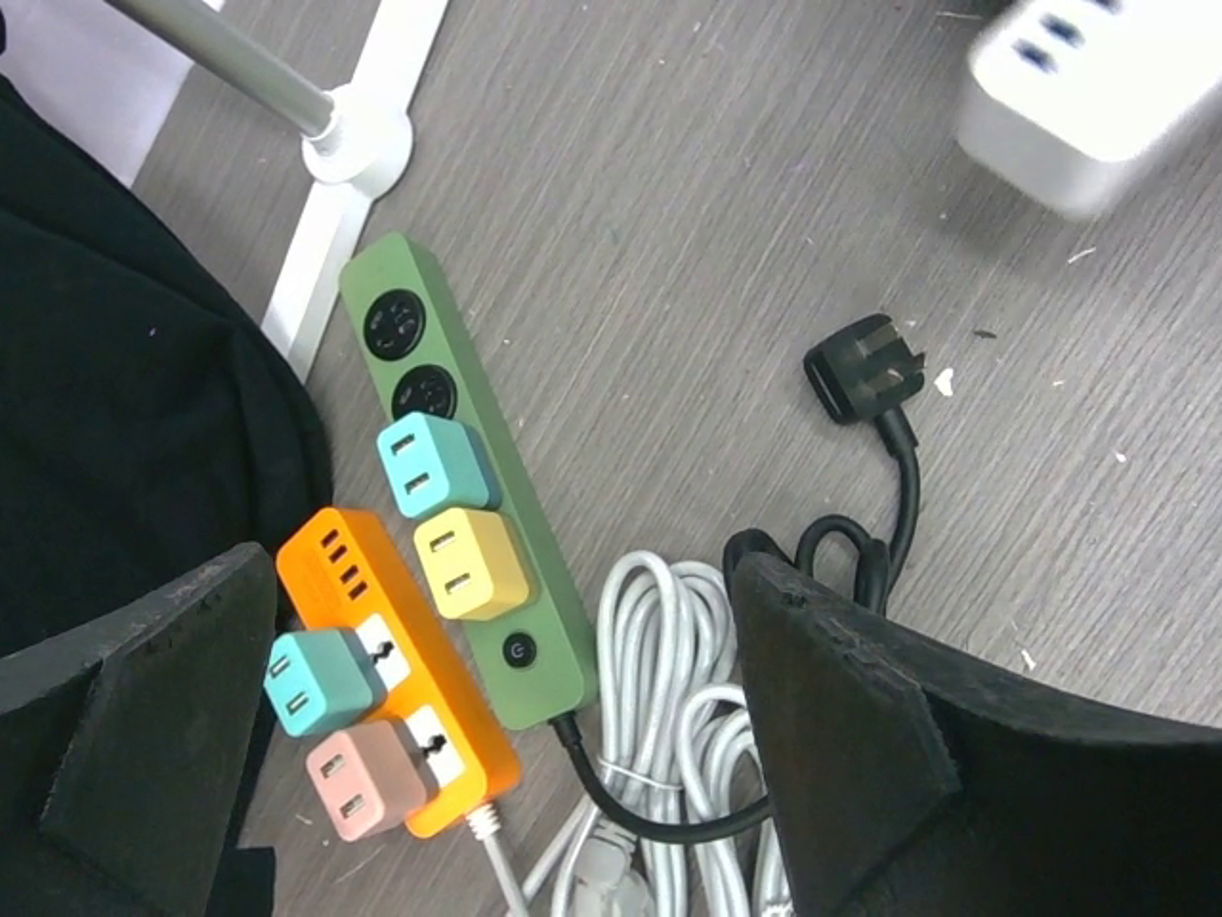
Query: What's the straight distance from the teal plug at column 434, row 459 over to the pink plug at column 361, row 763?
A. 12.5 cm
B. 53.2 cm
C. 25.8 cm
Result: A.
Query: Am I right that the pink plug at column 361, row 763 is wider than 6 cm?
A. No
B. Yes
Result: A.
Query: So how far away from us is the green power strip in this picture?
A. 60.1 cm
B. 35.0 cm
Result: B.
